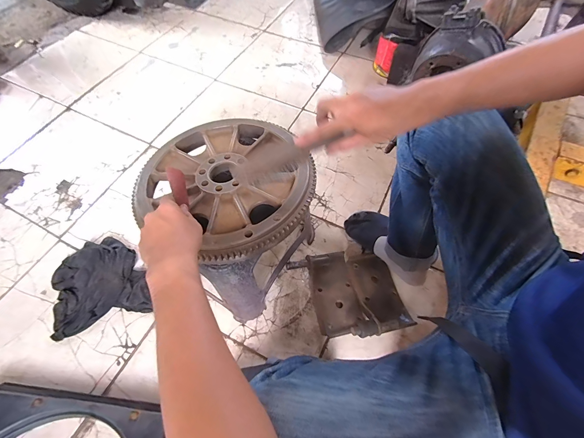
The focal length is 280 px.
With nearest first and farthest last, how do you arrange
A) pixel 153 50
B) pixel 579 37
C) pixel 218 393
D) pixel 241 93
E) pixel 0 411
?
1. pixel 218 393
2. pixel 579 37
3. pixel 0 411
4. pixel 241 93
5. pixel 153 50

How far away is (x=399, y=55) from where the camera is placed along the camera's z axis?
0.972 meters

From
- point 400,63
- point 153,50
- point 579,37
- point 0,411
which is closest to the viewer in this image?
point 579,37

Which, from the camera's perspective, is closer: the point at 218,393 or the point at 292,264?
the point at 218,393

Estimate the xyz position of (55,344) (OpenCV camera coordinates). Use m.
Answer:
(-0.572, 0.303, 0.676)

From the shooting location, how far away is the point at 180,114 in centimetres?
106.3

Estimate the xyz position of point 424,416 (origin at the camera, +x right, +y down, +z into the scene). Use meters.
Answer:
(0.117, 0.175, 0.247)

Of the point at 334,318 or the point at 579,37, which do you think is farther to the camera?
the point at 334,318

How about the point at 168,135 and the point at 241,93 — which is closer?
the point at 168,135

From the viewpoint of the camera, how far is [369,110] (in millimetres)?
348

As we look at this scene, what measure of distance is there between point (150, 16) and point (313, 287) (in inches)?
61.41

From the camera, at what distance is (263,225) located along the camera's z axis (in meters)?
0.424

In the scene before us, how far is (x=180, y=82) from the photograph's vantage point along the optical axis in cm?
114.3

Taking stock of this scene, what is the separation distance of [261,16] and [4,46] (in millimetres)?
1183

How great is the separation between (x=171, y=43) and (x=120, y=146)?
0.612 m

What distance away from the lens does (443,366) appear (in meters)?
0.322

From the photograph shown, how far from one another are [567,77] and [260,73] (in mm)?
1096

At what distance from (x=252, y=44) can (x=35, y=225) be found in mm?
1103

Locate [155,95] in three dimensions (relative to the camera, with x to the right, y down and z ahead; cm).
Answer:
(-53.8, -48.8, 110.3)

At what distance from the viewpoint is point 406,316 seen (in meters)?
0.678

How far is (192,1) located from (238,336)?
1.665 metres

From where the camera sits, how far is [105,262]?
740mm

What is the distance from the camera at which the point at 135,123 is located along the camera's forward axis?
40.86 inches
